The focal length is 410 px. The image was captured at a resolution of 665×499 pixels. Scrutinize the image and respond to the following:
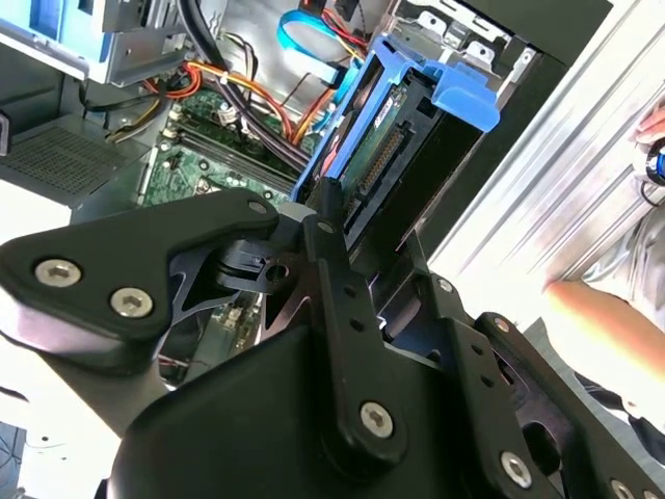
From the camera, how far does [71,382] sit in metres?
0.063

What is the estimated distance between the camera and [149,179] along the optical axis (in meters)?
0.453

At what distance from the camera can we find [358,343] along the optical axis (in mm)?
78

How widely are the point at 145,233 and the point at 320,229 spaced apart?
0.150 ft

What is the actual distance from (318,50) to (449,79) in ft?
1.034

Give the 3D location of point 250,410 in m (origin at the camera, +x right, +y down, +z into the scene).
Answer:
(-0.013, 0.026, 0.065)

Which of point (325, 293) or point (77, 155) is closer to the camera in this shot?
point (325, 293)

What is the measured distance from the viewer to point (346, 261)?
103mm

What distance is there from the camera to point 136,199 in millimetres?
469

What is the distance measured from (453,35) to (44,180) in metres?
0.321

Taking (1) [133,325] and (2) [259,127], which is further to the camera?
(2) [259,127]

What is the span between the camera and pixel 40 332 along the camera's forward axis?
0.062 m

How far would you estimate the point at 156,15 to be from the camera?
11.35 inches

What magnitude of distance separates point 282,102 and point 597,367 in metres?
0.448

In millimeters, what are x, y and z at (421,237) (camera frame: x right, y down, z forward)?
(65, -7, 296)

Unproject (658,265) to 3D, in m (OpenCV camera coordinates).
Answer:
(0.515, 0.029, 0.641)

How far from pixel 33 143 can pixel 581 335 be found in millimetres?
587

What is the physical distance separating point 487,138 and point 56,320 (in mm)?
255

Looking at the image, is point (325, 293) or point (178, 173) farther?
point (178, 173)

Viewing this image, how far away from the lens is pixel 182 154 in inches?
17.07

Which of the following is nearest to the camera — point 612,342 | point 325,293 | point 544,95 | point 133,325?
point 133,325

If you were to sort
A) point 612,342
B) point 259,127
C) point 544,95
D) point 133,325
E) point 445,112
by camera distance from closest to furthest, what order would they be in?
point 133,325 < point 445,112 < point 544,95 < point 259,127 < point 612,342

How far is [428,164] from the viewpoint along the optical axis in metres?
0.123
